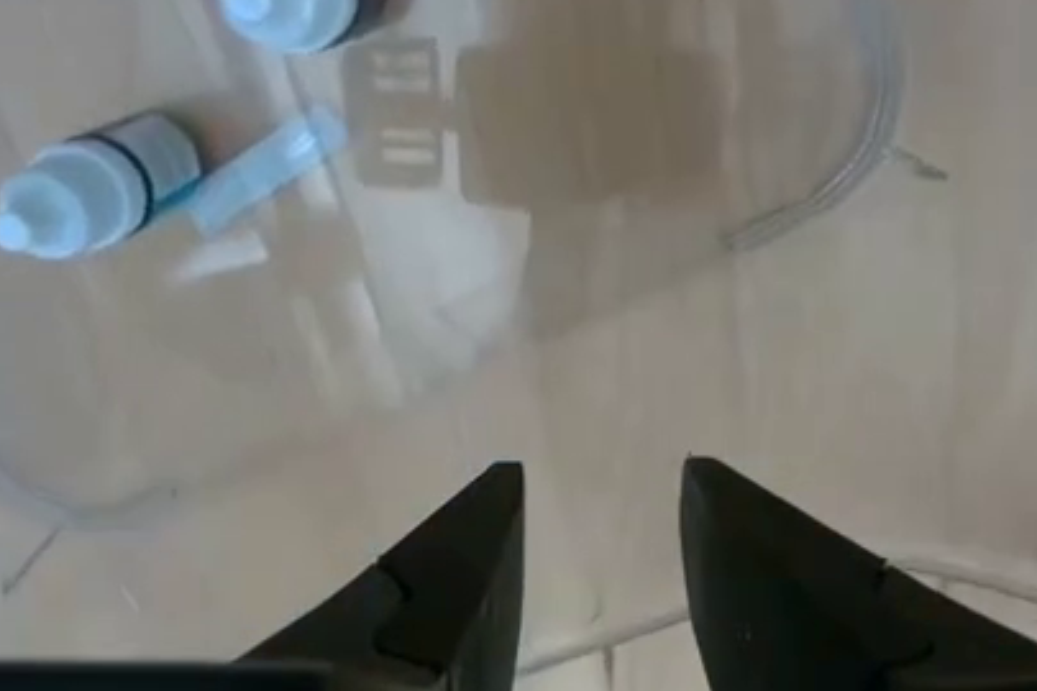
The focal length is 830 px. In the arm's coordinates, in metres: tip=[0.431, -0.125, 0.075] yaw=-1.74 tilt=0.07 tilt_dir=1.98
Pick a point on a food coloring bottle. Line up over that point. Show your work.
Food coloring bottle: pixel (93, 185)
Going straight down, the gripper lands at: (602, 292)
Gap right in the picture ≈ -0.094 m
Gap up in the picture ≈ 0.031 m
Picture right, in the arm's axes = (cos(yaw), sin(yaw)) = (cos(-1.74), sin(-1.74)) = (-0.168, -0.986)
Picture up, in the arm's axes = (-sin(yaw), cos(yaw)) = (0.986, -0.168)
Move = gap right × picture right + gap up × picture up = -0.094 × (-0.168, -0.986) + 0.031 × (0.986, -0.168) = (0.046, 0.087) m
New position = tip + move = (0.431, -0.125) + (0.046, 0.087) = (0.477, -0.038) m
Length of the move = √(0.046² + 0.087²) = 0.098 m
Lined up before the move (within 0.02 m)? 0.098 ≥ 0.02, so no
